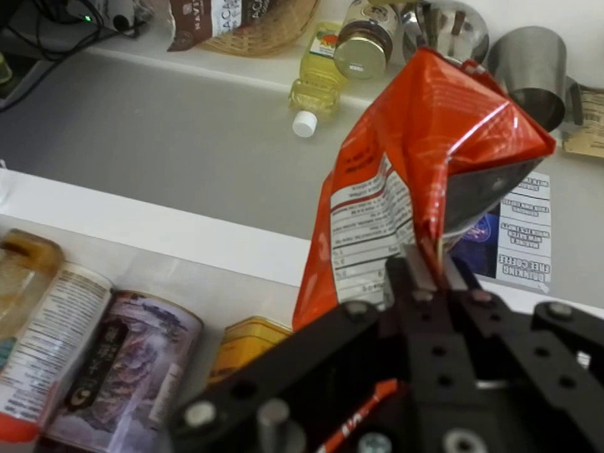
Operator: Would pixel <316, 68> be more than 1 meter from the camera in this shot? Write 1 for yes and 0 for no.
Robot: 0
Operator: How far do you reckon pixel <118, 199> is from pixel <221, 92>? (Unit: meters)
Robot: 0.389
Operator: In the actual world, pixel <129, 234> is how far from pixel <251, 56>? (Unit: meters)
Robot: 0.465
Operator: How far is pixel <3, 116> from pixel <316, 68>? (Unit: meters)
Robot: 0.455
